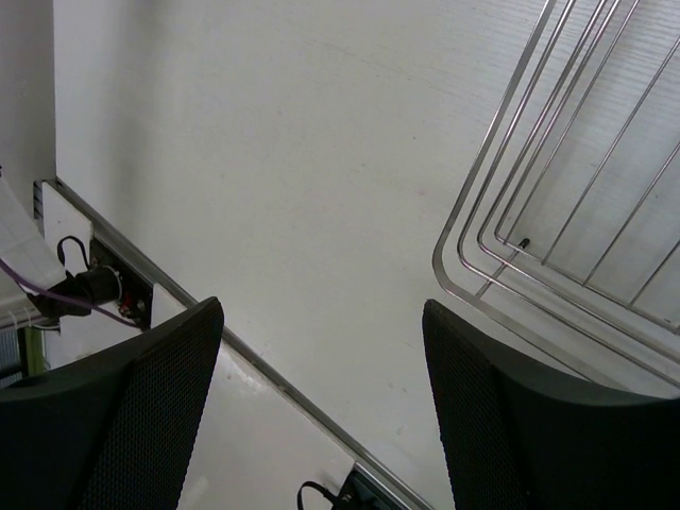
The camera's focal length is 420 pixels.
A string stretched from point (393, 159) to point (643, 67) would measure 18.8 centimetres.
From where the picture was taken, point (86, 66) is about 64.5 centimetres away.
The z-distance from the camera to point (274, 456) is 58.0 centimetres.
Between point (393, 159) and point (615, 274), the one that lies farther from the camera is point (393, 159).
